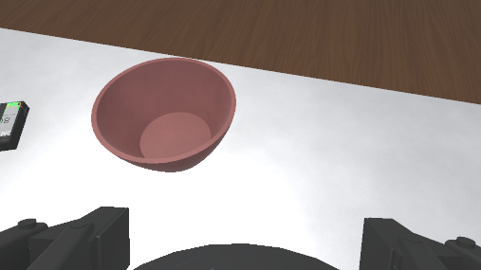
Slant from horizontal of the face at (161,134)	0°
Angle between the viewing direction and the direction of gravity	37°
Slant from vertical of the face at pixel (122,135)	26°
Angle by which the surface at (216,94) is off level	68°
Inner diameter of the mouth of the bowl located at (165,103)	84 mm
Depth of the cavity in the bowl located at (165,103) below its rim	38 mm
